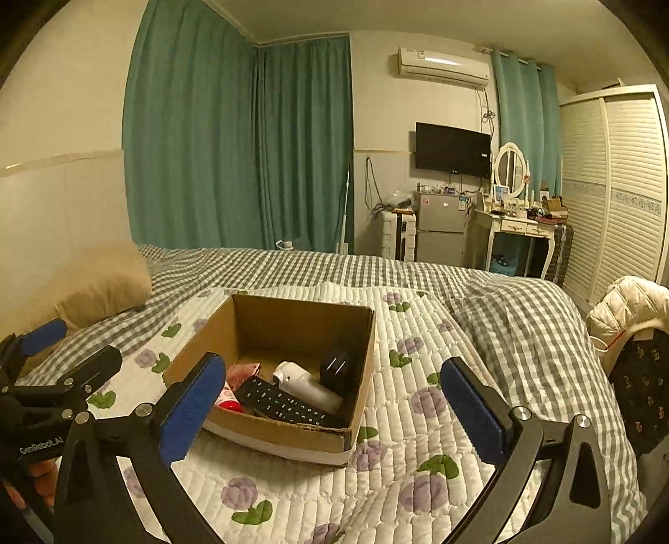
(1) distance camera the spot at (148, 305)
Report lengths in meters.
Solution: It's about 0.408 m away.
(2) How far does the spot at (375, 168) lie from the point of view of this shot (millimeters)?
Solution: The depth is 2164 mm.
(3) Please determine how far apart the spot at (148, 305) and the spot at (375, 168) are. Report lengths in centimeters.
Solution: Estimated: 218.4 cm.
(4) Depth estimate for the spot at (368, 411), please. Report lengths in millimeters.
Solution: That's 311 mm.
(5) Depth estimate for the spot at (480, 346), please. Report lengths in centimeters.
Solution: The depth is 30.9 cm.
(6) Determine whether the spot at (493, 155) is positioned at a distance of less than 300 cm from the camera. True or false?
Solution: True
